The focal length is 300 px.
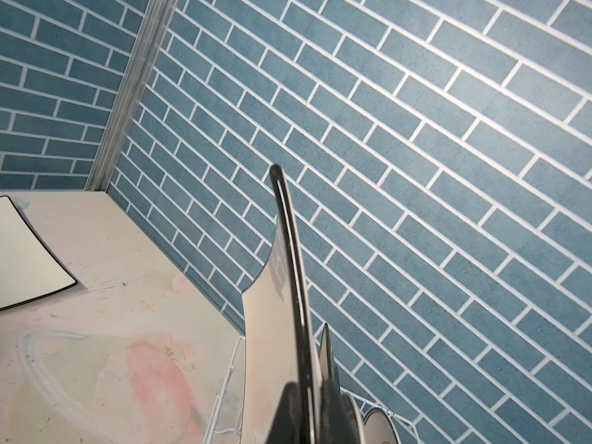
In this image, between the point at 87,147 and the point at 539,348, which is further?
the point at 87,147

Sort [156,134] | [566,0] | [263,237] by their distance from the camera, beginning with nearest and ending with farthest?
1. [566,0]
2. [263,237]
3. [156,134]

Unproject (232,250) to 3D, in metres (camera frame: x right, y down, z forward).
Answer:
(-0.134, 0.058, 0.649)

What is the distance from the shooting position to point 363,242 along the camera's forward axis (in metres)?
0.532

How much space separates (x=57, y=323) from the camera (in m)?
0.444

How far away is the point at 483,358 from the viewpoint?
1.540 feet

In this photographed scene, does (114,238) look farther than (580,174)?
Yes

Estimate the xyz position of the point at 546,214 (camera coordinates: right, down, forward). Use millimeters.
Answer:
(360, -11, 421)

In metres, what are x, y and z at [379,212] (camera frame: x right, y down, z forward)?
(0.145, -0.014, 0.517)

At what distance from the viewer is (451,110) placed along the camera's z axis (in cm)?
45.9

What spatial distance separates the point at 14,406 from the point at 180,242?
0.392 m

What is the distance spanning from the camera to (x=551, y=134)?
0.411 m

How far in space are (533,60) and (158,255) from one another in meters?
0.741

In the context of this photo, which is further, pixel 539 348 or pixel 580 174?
pixel 539 348

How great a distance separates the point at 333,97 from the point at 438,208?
25.2cm

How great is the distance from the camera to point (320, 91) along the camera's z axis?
0.543 m

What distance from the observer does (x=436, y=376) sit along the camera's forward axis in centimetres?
50.0

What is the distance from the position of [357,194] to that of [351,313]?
0.670ft

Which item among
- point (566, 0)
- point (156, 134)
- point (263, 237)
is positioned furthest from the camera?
point (156, 134)

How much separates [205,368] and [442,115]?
1.791 feet

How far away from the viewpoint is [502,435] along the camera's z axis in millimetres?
466

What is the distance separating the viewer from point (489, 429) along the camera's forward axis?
47.4cm

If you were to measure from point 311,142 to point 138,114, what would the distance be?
44.3cm
